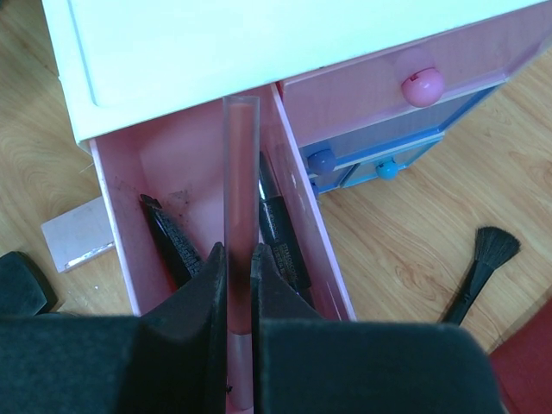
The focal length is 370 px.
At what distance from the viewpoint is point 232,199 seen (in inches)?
5.31

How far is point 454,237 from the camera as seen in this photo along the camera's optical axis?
0.37m

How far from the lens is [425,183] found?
0.38 metres

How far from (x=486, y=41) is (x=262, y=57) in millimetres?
107

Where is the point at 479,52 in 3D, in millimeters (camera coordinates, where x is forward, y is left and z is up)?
(178, -97, 74)

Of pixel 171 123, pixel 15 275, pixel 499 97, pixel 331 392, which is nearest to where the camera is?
pixel 331 392

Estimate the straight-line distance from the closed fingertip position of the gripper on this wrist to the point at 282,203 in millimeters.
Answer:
50

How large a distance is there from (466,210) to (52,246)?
1.334ft

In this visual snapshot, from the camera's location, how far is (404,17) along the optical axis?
142mm

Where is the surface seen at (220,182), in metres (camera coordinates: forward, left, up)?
(0.202, 0.031, 0.013)

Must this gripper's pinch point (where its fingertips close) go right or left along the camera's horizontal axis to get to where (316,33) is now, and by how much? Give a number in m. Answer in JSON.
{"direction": "right", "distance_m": 0.027}

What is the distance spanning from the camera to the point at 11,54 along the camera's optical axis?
1.297 feet

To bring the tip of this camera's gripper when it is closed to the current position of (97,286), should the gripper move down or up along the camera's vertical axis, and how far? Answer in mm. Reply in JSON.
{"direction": "down", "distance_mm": 58}

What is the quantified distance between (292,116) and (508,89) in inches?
13.83

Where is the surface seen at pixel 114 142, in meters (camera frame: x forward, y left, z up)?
(0.157, 0.070, 0.028)

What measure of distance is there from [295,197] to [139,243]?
6.7 cm

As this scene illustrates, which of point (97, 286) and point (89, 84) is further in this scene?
point (97, 286)

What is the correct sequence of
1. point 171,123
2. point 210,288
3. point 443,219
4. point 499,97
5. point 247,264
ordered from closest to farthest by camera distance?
point 210,288 → point 247,264 → point 171,123 → point 443,219 → point 499,97

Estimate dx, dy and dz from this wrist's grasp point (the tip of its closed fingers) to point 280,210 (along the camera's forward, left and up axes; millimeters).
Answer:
(42, -14, 17)

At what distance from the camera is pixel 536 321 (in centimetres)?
34.3

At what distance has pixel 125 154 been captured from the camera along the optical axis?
170 millimetres

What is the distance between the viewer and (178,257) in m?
0.18

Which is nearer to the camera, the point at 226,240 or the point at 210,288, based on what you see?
the point at 210,288

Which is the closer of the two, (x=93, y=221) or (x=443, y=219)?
(x=93, y=221)

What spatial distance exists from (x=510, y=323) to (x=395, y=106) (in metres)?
0.27

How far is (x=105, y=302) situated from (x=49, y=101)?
224 millimetres

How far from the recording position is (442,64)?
0.581 ft
